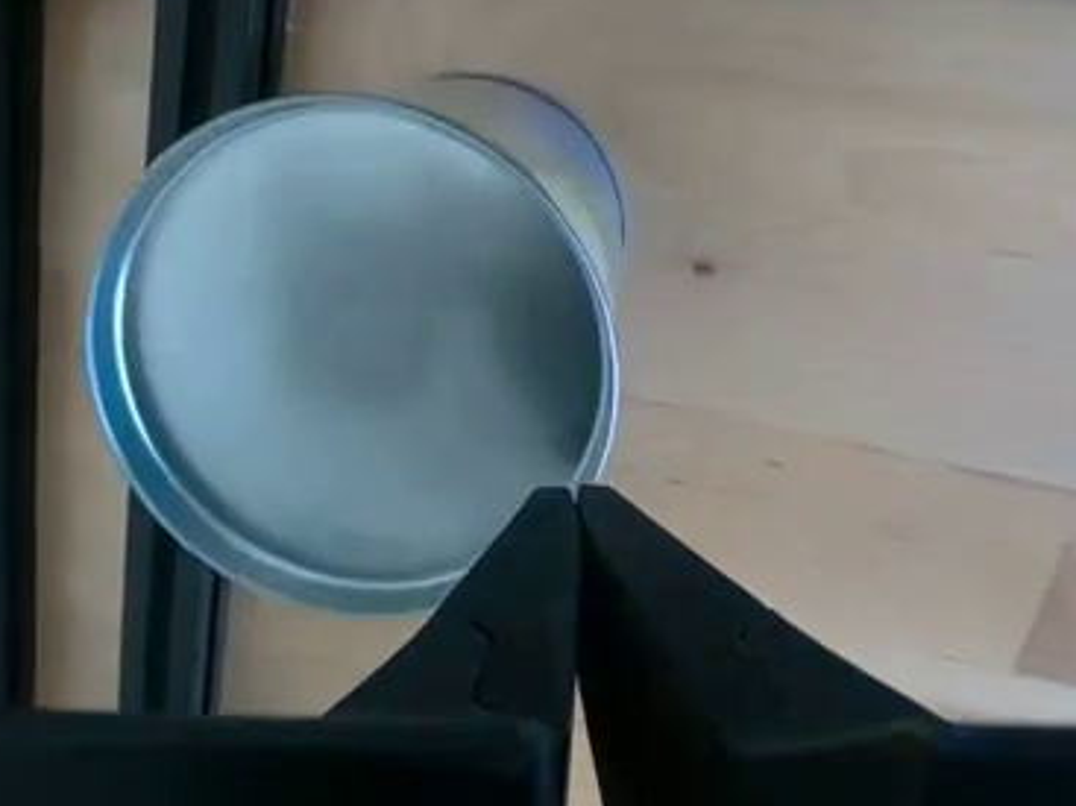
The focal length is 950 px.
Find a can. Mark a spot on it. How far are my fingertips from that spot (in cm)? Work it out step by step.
Where the fingertips would meet: at (565, 527), depth ≈ 11.0 cm
Can: at (356, 332), depth ≈ 12.6 cm
Ahead = object depth - fingertip depth = 12.6 - 11.0 = 1.6 cm
Right of the fingertips ≈ -2.6 cm
Down from the fingertips ≈ -2.3 cm
Distance = √(ahead² + right² + down²) = √(1.6² + (-2.6)² + (-2.3)²) = 3.8 cm
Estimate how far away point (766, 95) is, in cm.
19.0
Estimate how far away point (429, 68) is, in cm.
19.9
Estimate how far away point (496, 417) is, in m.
0.13
